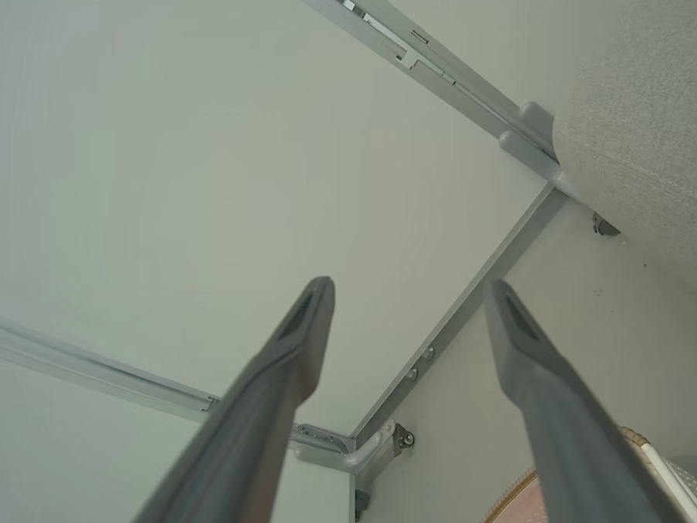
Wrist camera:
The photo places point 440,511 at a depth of 78.2 cm.
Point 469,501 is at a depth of 71.9 cm.
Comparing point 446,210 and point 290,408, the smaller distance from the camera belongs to point 290,408.
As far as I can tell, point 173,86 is 74.7 cm from the camera.
